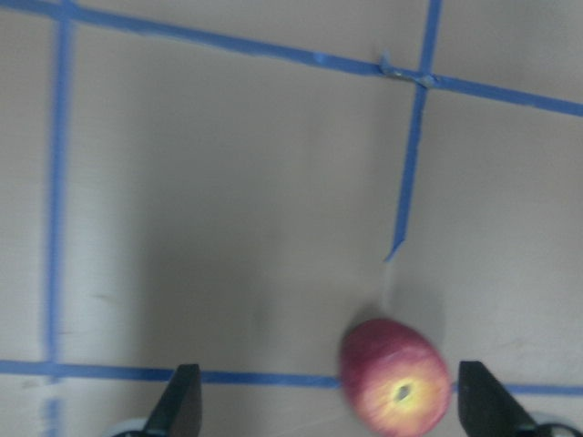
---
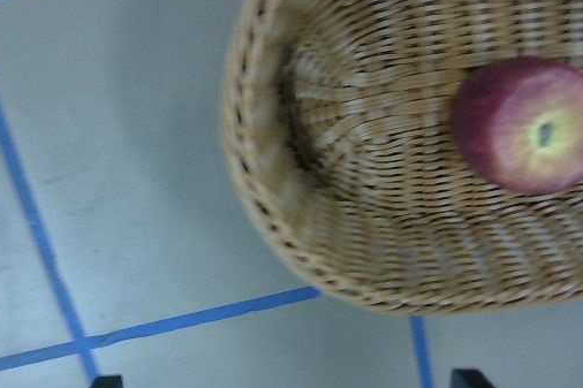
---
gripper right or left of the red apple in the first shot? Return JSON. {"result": "left"}
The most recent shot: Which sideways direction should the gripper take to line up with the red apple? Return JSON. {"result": "right"}
